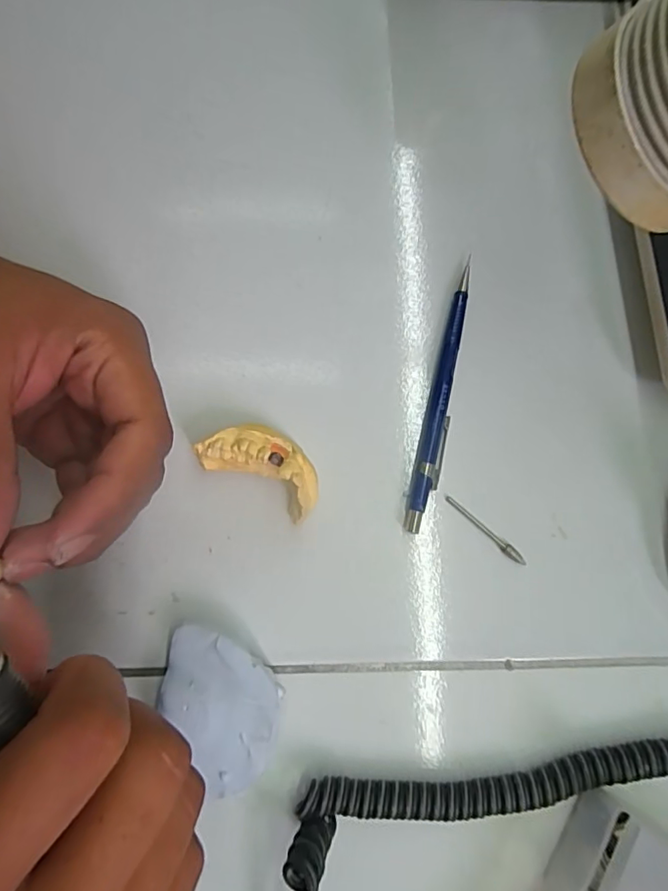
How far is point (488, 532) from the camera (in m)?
0.237
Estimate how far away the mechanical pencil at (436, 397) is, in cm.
24.9
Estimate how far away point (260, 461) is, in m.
0.223
